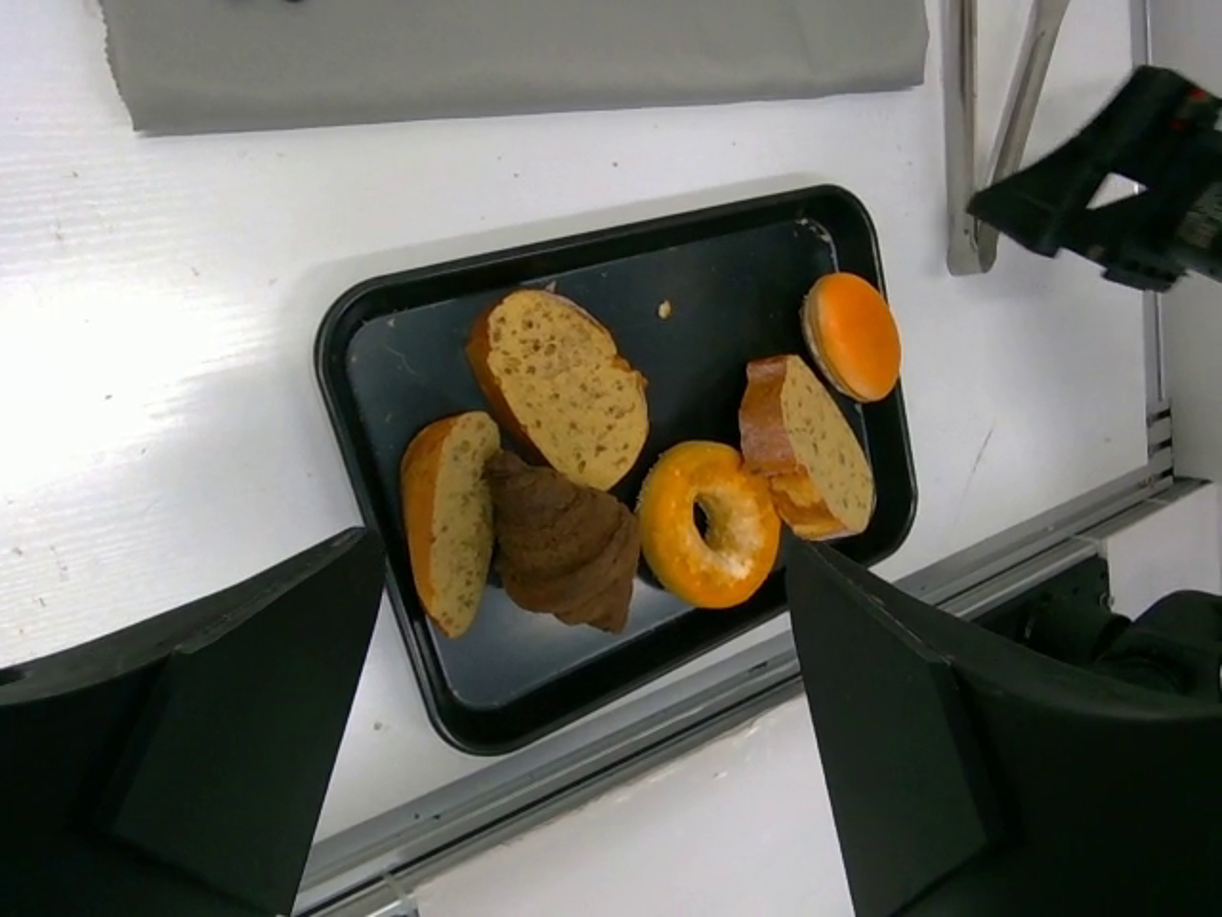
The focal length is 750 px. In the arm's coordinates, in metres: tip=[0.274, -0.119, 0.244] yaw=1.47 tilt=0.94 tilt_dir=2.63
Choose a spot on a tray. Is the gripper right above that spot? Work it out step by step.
Tray: at (736, 268)
Spot straight below the gripper: (372, 478)
Offset right in the image ≈ 0.212 m
Offset up in the image ≈ 0.118 m
Image right, in the arm's axes = (cos(yaw), sin(yaw)) = (cos(1.47), sin(1.47)) = (0.101, 0.995)
Image up, in the arm's axes = (-sin(yaw), cos(yaw)) = (-0.995, 0.101)
Move = offset right · image right + offset up · image up = 0.212 · (0.101, 0.995) + 0.118 · (-0.995, 0.101) = (-0.096, 0.223) m
Goal = tip + move = (0.274, -0.119) + (-0.096, 0.223) = (0.178, 0.104) m
Length of the move = √((-0.096)² + 0.223²) = 0.243 m
Lined up (within 0.02 m)? 0.243 ≥ 0.02, so no
